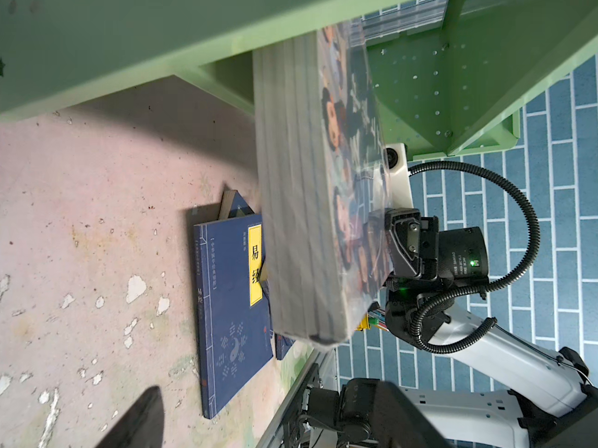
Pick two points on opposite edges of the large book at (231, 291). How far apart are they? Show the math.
Real size ≈ 18.3 cm
Edge pixels: (227, 219), (238, 391)
Size in the image = √((238 − 227)² + (391 − 219)²) = 172 px
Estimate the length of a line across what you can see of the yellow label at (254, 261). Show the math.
Real size ≈ 9.0 cm
Edge pixels: (254, 225), (256, 302)
Size in the image = √((256 − 254)² + (302 − 225)²) = 77 px
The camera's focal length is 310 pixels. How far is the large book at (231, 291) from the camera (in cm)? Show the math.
Distance = focal length × real size / size in the image = 310 × 18.3 / 172 = 33.0 cm
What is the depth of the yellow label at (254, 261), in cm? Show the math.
Distance = focal length × real size / size in the image = 310 × 9.0 / 77 = 36.2 cm
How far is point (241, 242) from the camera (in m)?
0.352
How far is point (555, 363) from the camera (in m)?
0.371
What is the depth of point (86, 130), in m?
0.213
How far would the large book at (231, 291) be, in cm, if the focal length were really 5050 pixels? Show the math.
Distance = focal length × real size / size in the image = 5050 × 18.3 / 172 = 537.3 cm
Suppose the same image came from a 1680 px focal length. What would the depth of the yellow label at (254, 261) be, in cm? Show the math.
Distance = focal length × real size / size in the image = 1680 × 9.0 / 77 = 196.4 cm
